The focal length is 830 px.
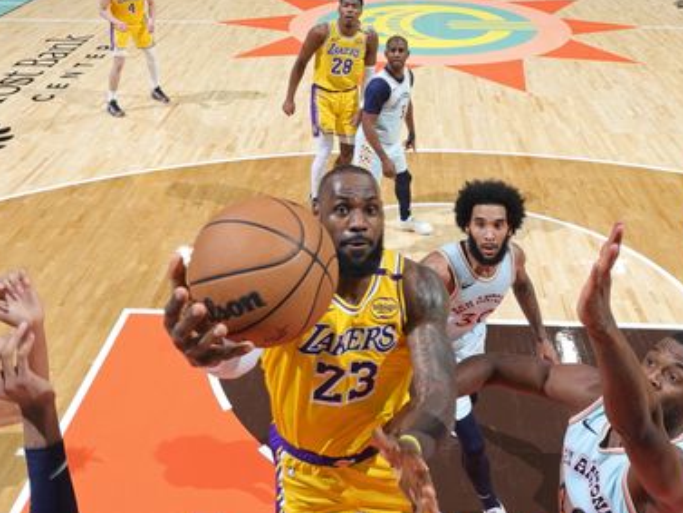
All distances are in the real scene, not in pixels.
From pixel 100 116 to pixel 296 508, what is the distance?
7452 mm

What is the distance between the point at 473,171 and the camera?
8123 millimetres

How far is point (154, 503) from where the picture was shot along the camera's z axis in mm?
4265

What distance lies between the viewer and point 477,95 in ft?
33.6

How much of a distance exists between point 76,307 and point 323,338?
3.65 metres

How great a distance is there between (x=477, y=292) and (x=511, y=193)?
0.51 m

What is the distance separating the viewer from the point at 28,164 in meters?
8.42

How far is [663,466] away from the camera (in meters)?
2.01

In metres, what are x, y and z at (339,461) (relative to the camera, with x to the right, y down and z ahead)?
(-0.01, 0.76, 3.07)

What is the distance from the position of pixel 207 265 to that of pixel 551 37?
11649 millimetres

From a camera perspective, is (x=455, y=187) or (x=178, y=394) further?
(x=455, y=187)

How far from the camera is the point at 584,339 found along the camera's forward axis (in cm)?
549

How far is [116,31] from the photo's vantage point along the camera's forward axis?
381 inches

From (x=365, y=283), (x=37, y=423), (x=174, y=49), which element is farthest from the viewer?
(x=174, y=49)

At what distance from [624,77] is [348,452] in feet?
30.5

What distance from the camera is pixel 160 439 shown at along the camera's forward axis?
4708 millimetres

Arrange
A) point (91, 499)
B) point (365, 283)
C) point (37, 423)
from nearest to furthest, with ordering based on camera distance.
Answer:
point (37, 423) < point (365, 283) < point (91, 499)

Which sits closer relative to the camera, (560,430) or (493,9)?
(560,430)

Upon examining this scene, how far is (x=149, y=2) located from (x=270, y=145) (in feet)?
7.57

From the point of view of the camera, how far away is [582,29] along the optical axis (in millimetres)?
13291

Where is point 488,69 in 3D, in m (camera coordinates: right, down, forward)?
(1.99, -2.51, 11.25)

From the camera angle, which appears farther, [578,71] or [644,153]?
[578,71]

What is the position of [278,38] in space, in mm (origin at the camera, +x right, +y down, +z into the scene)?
(-965, -3330, 12855)
